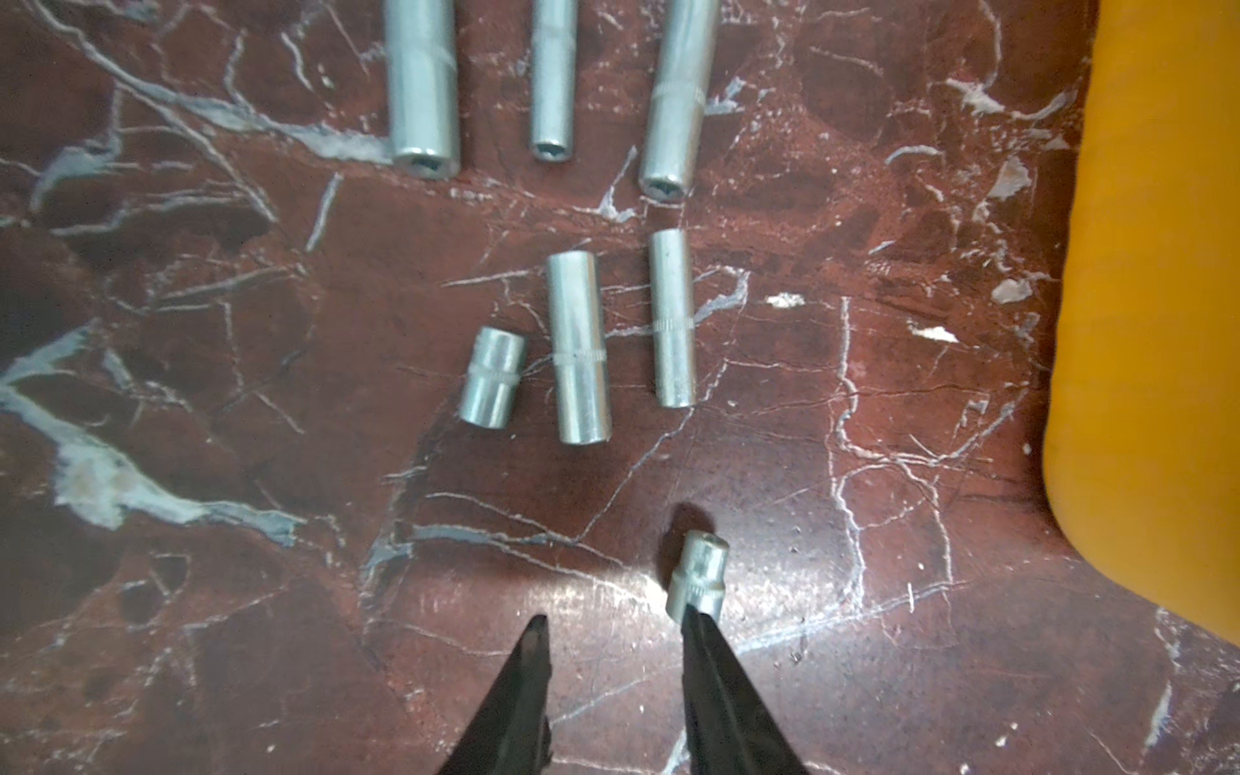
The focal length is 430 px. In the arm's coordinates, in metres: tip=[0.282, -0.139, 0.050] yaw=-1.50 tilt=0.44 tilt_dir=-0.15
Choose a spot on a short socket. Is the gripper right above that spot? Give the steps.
Short socket: at (698, 575)
Spot straight below the gripper: (606, 557)
Error right in the picture: about 0.026 m
Error up in the picture: about -0.004 m
Picture right, in the arm's axes = (cos(yaw), sin(yaw)) = (cos(-1.50), sin(-1.50)) = (0.071, -0.997)
Picture up, in the arm's axes = (-sin(yaw), cos(yaw)) = (0.997, 0.071)
Move = error right * picture right + error up * picture up = 0.026 * (0.071, -0.997) + (-0.004) * (0.997, 0.071) = (-0.002, -0.026) m
Goal = tip + move = (0.282, -0.139) + (-0.002, -0.026) = (0.280, -0.165) m
Length of the move = sqrt((-0.002)^2 + (-0.026)^2) = 0.026 m
Lined up (within 0.02 m)? 0.026 >= 0.02, so no
